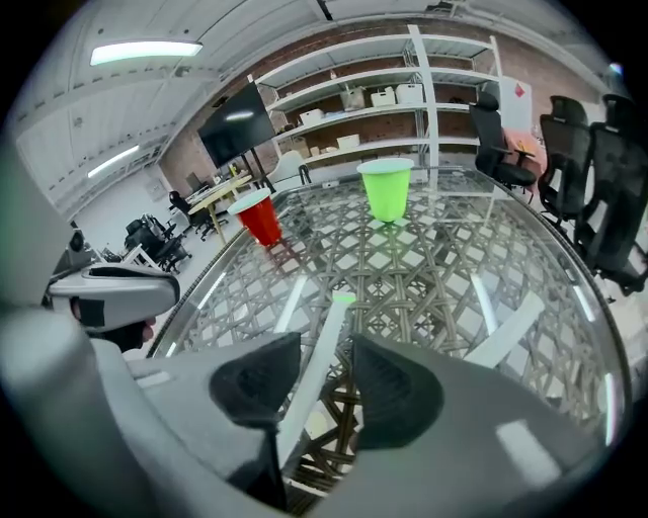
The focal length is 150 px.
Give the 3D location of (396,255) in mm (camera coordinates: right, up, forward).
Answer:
(87, 2, 178)

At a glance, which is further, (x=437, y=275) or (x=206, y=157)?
(x=206, y=157)

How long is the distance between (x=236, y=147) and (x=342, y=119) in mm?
1532

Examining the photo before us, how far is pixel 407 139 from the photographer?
1585 mm

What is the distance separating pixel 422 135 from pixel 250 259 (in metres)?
2.73

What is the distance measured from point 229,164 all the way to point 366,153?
252.7 cm

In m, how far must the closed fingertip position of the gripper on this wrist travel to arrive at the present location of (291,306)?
0.07

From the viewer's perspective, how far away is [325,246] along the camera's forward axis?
0.750 ft

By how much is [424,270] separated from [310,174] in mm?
2899

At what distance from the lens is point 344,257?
0.20m

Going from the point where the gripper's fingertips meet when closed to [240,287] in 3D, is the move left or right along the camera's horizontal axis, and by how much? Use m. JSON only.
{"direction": "left", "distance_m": 0.122}

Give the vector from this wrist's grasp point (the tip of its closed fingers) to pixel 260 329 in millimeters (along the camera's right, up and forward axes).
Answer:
(-65, -27, 46)

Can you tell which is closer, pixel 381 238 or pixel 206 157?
pixel 381 238

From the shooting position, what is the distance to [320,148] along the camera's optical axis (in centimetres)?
222.6

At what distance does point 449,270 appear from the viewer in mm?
140

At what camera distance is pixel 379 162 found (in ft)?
0.64

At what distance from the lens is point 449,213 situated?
20.7 centimetres

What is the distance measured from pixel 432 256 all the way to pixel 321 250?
0.15 meters

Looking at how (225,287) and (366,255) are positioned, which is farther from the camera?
(225,287)

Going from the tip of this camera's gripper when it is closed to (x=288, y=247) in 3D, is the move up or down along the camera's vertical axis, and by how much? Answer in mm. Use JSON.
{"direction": "up", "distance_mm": 70}

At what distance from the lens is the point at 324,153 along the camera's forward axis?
181.3cm

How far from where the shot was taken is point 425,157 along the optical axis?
5.981 ft

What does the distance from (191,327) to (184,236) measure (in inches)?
204.01

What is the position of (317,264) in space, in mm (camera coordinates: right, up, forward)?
(-11, -10, 204)

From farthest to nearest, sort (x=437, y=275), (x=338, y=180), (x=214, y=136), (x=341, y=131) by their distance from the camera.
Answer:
(x=341, y=131) > (x=214, y=136) > (x=338, y=180) > (x=437, y=275)

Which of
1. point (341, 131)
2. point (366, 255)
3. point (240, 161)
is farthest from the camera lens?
point (240, 161)

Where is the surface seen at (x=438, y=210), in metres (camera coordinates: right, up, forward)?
(0.192, 0.079, 0.219)
